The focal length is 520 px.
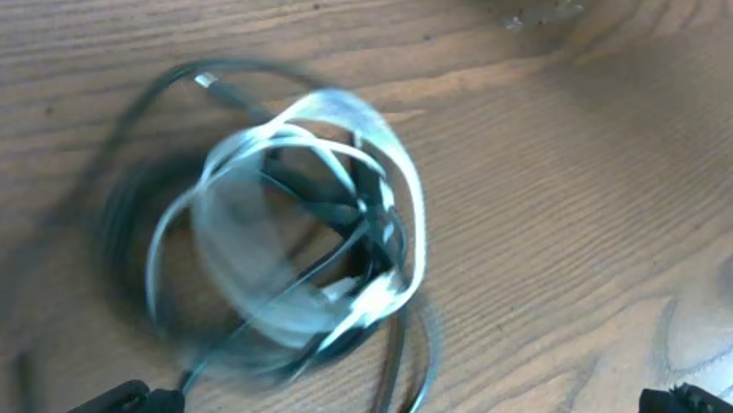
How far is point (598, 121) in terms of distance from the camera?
1.197 ft

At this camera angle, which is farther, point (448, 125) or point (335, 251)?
point (448, 125)

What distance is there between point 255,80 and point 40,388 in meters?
0.18

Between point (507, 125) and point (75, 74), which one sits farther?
point (507, 125)

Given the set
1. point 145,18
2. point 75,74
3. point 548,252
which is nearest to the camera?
point 75,74

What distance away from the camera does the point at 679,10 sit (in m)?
0.45

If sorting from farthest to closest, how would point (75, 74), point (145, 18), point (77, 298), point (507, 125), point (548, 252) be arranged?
point (507, 125) > point (548, 252) > point (145, 18) > point (75, 74) > point (77, 298)

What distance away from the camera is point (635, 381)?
0.972ft

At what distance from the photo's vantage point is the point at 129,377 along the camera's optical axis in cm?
22.6

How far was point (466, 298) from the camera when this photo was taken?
0.931 feet

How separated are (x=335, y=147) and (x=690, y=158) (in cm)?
28.4

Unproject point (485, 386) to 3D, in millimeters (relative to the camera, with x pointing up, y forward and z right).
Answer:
(-97, 268, 64)

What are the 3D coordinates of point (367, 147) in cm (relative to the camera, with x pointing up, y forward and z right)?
(3.3, 30.0, 0.1)

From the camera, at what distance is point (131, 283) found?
0.786 ft

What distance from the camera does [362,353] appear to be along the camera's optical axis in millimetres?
257

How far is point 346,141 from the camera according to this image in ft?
0.97

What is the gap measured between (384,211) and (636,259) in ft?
0.59

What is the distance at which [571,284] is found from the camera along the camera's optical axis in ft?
1.01

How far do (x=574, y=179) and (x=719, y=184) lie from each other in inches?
5.65

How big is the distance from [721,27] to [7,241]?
562mm

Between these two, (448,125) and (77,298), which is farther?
(448,125)

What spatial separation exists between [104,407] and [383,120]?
0.816 feet

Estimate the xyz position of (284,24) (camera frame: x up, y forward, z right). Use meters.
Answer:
(0.105, 0.313, -0.047)
